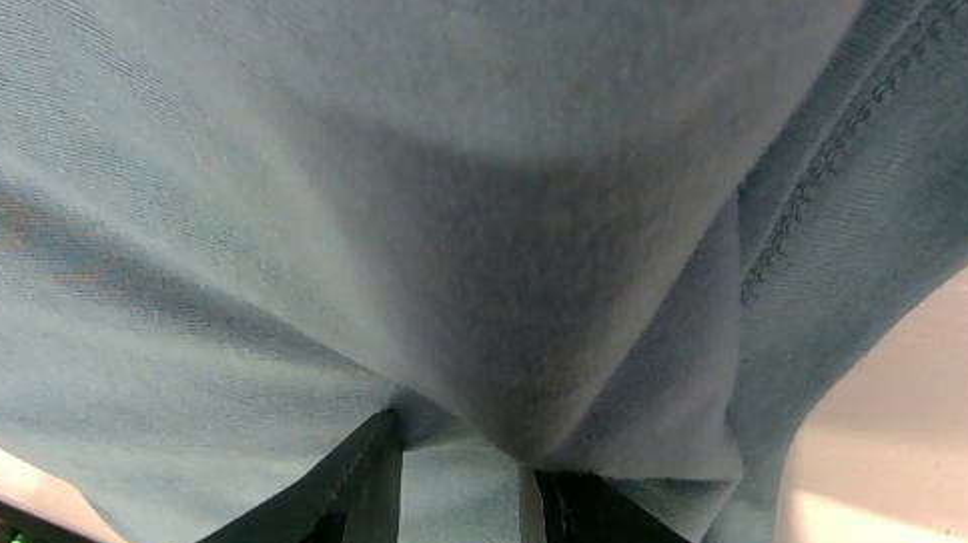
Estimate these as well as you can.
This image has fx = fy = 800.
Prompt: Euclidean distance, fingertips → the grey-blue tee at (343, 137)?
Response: Approx. 67 mm

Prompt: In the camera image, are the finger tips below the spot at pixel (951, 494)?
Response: No

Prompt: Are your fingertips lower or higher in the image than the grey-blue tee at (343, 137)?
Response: Lower

